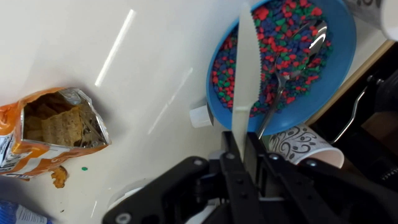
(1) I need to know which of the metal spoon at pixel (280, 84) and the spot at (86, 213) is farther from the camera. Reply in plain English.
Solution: Of the metal spoon at pixel (280, 84) and the spot at (86, 213), the more distant from the viewpoint is the spot at (86, 213).
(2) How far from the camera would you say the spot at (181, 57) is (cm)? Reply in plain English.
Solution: The range from the camera to the spot at (181, 57) is 29.2 centimeters.
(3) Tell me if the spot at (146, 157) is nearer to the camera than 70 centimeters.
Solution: yes
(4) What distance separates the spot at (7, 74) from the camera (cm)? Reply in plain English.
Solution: The distance from the camera to the spot at (7, 74) is 25.4 centimeters.
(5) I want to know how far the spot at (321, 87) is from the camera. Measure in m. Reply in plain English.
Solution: The spot at (321, 87) sits 0.272 meters from the camera.
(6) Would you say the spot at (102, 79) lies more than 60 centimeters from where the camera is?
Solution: no
